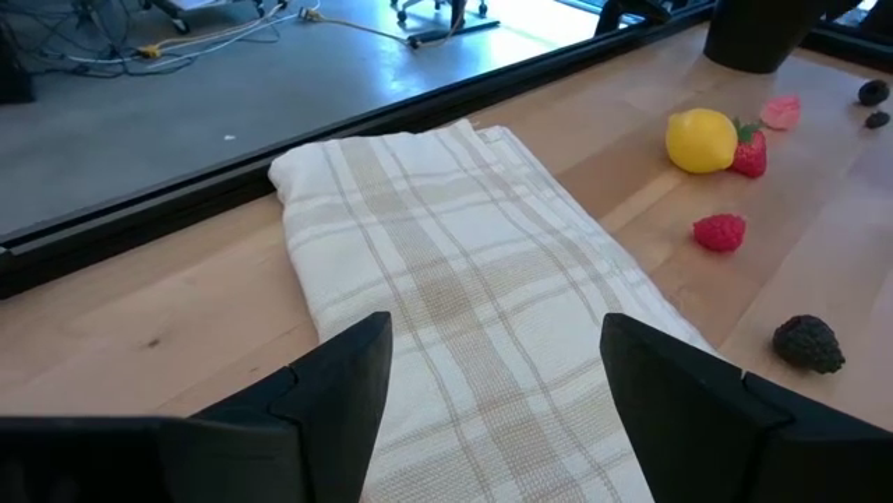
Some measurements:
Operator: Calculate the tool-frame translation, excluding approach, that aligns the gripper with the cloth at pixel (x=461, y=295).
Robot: Move the gripper 5 mm to the left and 38 mm down.
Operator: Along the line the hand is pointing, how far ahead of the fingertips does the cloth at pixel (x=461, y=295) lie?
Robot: That'd be 104 mm.
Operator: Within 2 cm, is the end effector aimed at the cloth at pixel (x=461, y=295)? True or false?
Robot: false
